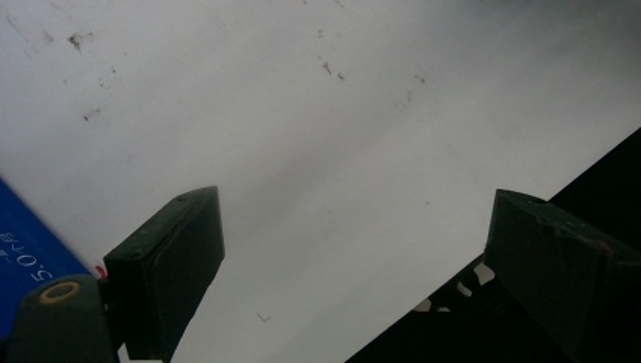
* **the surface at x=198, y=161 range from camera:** 19.8 centimetres
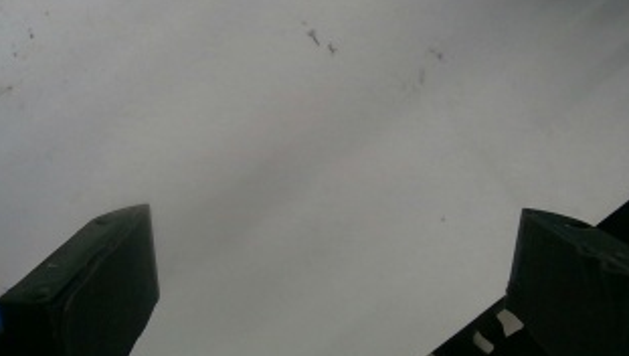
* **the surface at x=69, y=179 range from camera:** 19.0 centimetres
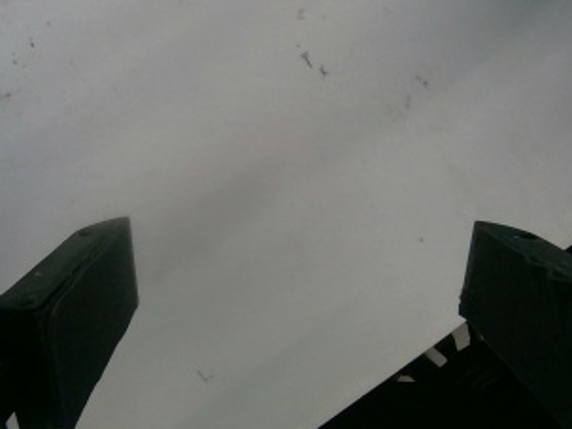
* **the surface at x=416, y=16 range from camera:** 20.6 centimetres
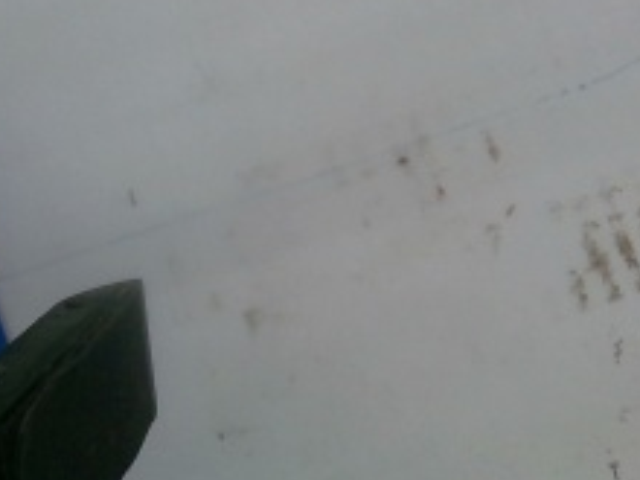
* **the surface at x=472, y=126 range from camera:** 22.2 centimetres
